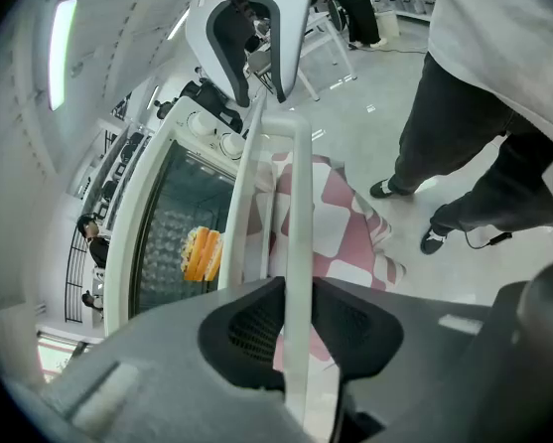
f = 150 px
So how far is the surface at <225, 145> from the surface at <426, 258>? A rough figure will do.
Straight line: 98 cm.
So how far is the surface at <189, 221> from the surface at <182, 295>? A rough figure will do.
Straight line: 21 cm.
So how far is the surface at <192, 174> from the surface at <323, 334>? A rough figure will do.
Straight line: 31 cm.
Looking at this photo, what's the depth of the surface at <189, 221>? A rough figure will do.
The camera is 41 cm from the surface at <189, 221>.
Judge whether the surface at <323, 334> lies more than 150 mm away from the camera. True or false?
False
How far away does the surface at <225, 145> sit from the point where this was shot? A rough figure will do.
About 23 cm from the camera.
